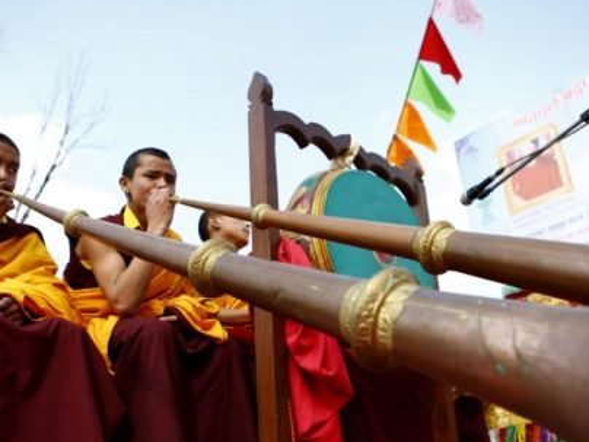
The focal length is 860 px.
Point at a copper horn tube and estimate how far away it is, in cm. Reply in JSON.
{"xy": [499, 347], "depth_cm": 128.7}
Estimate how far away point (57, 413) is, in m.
2.397
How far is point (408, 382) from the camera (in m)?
3.201
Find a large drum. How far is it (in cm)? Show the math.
Position in the image: (353, 206)
Opposite edges: (306, 178), (433, 288)
Apparent span = √((433 − 306)² + (288 − 178)²) = 168 px
True span ≈ 60.4 cm
Distance from the camera = focal length × true span / apparent span = 860 × 60.4 / 168 = 309.2 cm
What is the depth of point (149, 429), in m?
2.506
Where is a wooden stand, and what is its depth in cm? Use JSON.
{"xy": [276, 331], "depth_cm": 255.1}
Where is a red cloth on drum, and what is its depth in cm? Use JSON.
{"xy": [314, 397], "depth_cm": 258.2}
